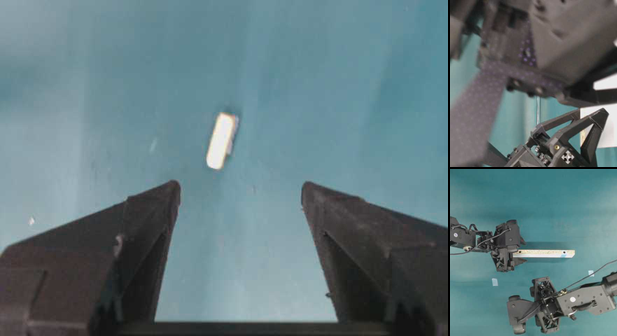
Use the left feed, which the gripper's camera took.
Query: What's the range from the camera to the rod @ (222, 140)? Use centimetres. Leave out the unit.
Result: 20.8
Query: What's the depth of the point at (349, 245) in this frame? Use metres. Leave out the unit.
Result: 0.111
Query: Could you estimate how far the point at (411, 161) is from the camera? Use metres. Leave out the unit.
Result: 0.225
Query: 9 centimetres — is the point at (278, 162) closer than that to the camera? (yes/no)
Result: No
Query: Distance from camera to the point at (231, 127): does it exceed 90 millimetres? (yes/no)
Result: Yes
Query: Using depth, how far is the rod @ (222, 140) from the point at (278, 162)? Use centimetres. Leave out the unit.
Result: 3.1
